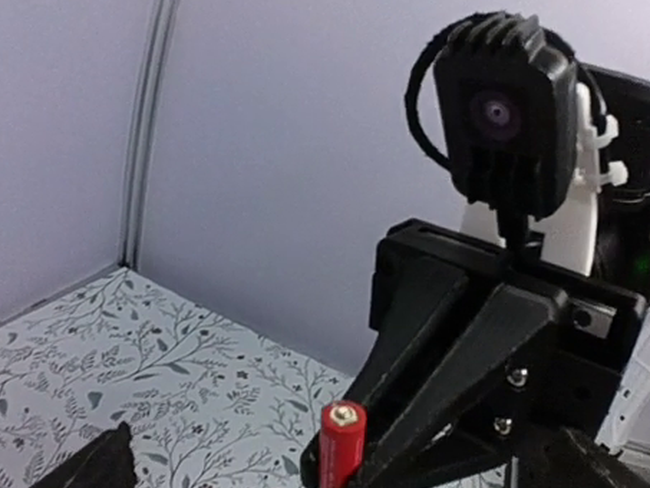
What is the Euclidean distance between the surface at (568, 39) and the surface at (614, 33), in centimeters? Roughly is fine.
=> about 7 centimeters
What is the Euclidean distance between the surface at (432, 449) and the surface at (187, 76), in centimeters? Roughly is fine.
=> about 74 centimeters
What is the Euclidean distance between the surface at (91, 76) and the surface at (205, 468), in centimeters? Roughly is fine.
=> about 56 centimeters
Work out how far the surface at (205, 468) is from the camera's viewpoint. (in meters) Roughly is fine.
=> about 0.50 meters
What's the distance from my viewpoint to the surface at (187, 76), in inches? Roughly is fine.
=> about 29 inches
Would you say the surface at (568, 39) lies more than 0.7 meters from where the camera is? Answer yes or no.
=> no
